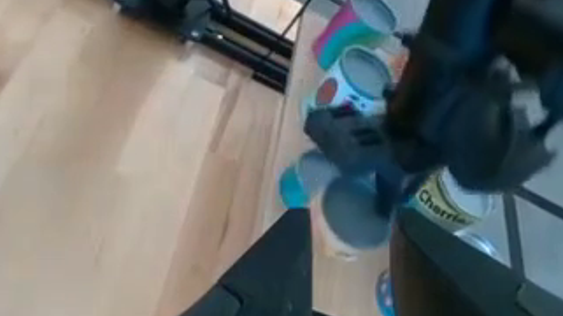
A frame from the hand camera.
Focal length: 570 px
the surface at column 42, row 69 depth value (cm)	65.5
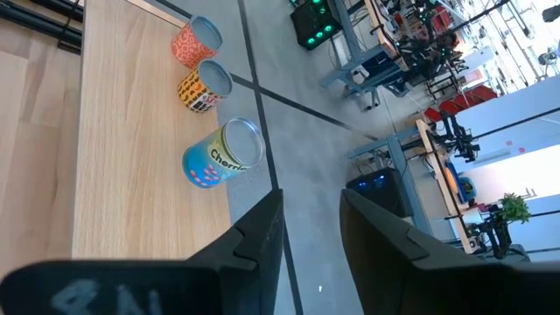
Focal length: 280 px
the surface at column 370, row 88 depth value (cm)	375.6
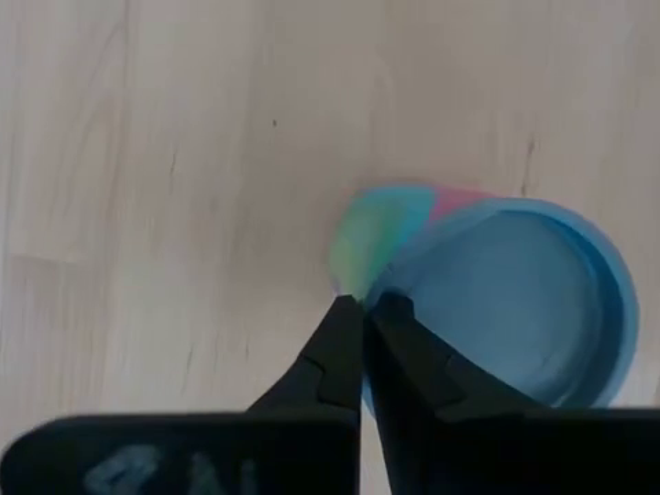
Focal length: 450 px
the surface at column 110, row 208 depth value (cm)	17.5
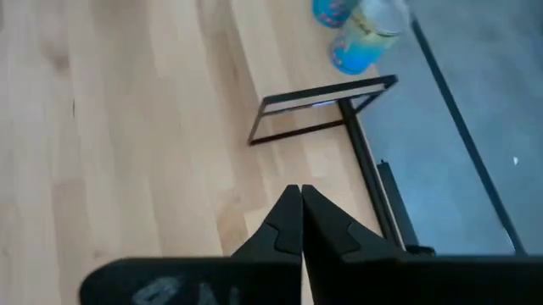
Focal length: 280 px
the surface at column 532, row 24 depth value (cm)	214.9
